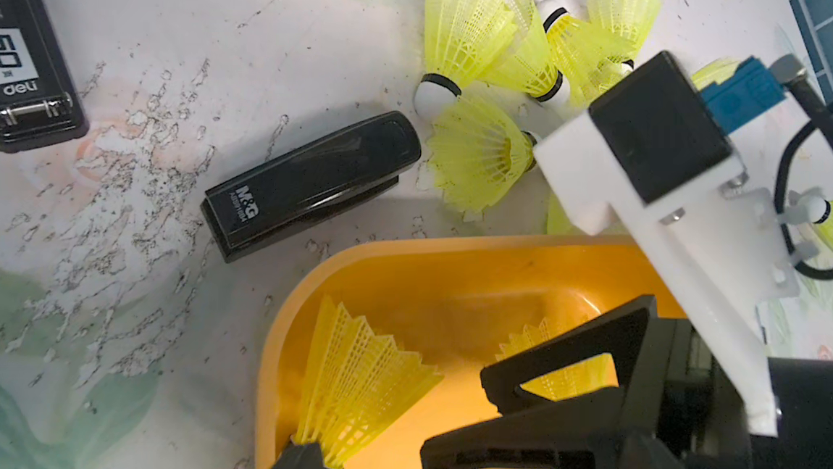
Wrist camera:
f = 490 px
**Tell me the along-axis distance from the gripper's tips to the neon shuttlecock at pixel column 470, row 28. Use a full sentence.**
Along the tool axis, the neon shuttlecock at pixel column 470, row 28 sits beyond the tool tip by 240 millimeters.

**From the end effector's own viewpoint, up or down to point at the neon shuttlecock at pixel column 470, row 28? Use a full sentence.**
Per the wrist feed, pointing the jaws at the neon shuttlecock at pixel column 470, row 28 needs a move up.

